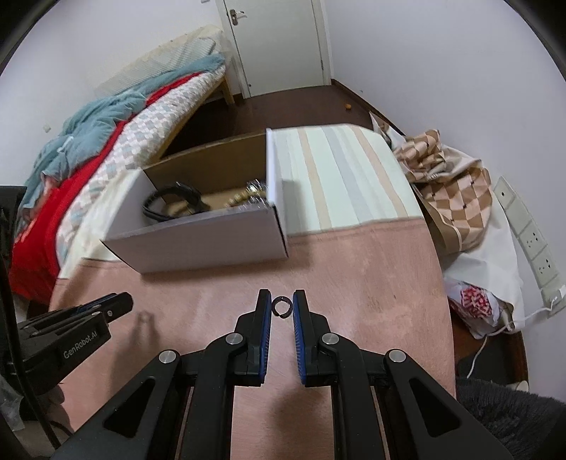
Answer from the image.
Please report the distance between the lens and the bag @ x=460, y=211. Reply in plain English.
In camera coordinates, the bag @ x=460, y=211 has a depth of 17.7 inches.
Quick one: depth of the spot at x=436, y=143? Reply in plain English.
The camera is separated from the spot at x=436, y=143 by 19.0 inches.
Do you think the spot at x=307, y=113 or the spot at x=213, y=263 is closer to the camera? Reply in plain English.
Between the spot at x=307, y=113 and the spot at x=213, y=263, the one that comes first in depth is the spot at x=213, y=263.
Is the spot at x=176, y=249 nearer than 3 inches to the camera or not? Yes or no?
no
Checking: how far is the spot at x=120, y=306 from my camera right now? Reply in plain English.
The depth at the spot at x=120, y=306 is 5.7 inches.
